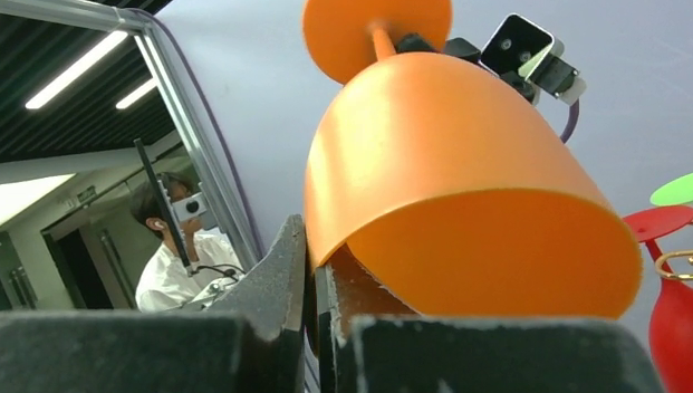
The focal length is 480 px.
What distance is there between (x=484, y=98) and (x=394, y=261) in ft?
0.193

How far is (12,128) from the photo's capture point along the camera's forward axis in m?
3.714

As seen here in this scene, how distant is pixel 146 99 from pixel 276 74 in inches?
161.70

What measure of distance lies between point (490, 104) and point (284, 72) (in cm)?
70.2

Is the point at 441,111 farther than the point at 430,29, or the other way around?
the point at 430,29

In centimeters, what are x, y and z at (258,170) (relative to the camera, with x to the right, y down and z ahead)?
(-15.5, -4.6, 83.5)

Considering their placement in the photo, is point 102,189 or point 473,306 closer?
point 473,306

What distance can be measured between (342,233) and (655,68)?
664mm

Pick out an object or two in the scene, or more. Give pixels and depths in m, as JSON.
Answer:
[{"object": "bowl", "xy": [451, 181], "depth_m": 0.095}]

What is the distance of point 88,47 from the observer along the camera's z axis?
310.1 centimetres

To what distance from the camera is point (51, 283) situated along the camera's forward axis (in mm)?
5164

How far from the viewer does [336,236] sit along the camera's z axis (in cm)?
10.5

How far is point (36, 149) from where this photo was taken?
4.304 metres

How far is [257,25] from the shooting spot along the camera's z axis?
0.785m

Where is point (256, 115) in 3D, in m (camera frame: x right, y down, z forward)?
(-0.156, -0.140, 0.817)

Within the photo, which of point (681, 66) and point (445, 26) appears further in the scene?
point (681, 66)

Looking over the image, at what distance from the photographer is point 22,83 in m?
3.154

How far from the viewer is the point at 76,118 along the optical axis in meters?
4.096
